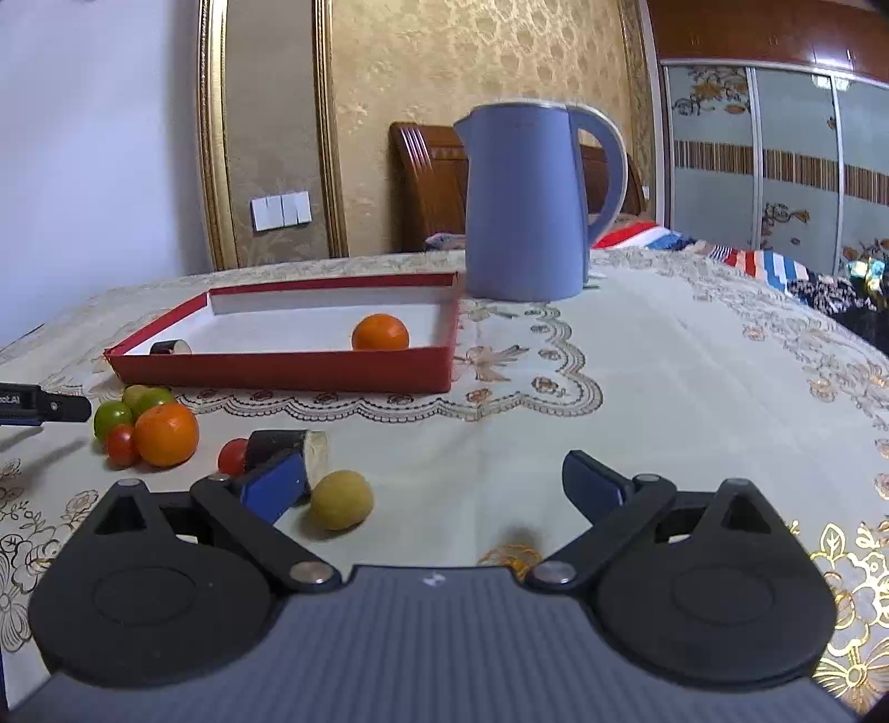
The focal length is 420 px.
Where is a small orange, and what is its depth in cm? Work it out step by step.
Position in the image: (381, 332)
Edges: (352, 332), (408, 332)
Size in the image = 408 - 352 = 56 px
True size ≈ 4.3 cm
Depth = focal length * true size / size in the image = 420 * 4.3 / 56 = 32.2 cm
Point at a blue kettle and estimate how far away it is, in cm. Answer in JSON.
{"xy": [525, 206], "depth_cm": 42.8}
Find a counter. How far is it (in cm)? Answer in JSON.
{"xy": [639, 401], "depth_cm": 25.0}
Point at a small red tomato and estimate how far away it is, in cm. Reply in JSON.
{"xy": [121, 445], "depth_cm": 20.5}
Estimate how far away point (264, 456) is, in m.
0.17
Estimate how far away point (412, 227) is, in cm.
134.0
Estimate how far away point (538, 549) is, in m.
0.15
